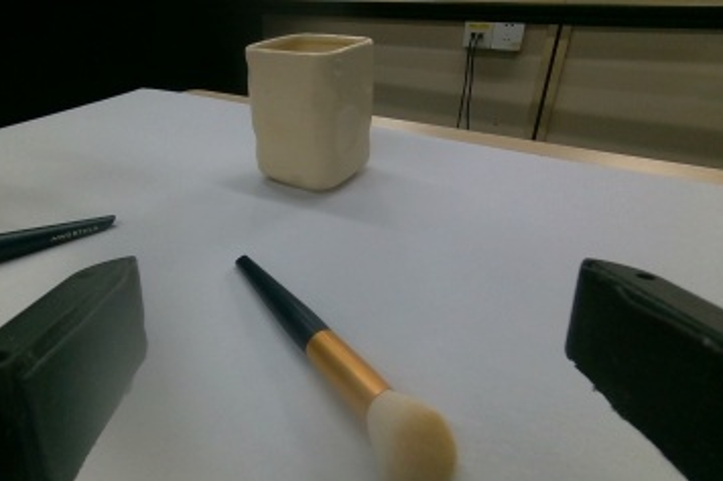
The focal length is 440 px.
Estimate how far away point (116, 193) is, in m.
0.375
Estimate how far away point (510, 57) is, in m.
1.325
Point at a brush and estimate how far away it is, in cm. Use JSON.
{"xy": [409, 429], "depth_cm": 15.0}
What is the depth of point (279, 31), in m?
1.550
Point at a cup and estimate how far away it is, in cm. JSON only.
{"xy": [309, 67], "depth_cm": 30.4}
